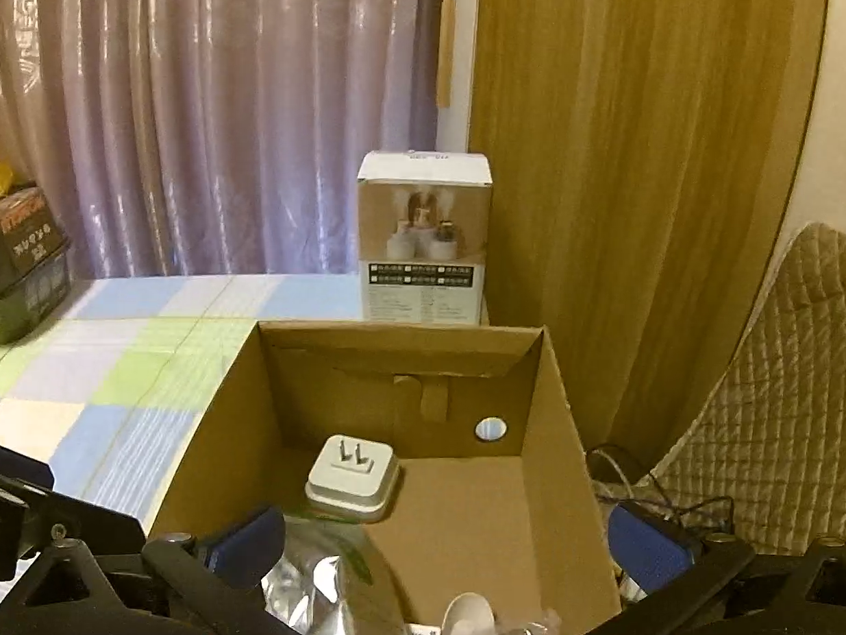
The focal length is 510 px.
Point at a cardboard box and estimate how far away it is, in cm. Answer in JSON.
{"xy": [422, 204], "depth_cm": 48.3}
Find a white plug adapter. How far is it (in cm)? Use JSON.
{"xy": [353, 476], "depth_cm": 37.9}
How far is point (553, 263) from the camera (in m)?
0.703
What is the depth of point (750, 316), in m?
0.765
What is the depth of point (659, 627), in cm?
6.1
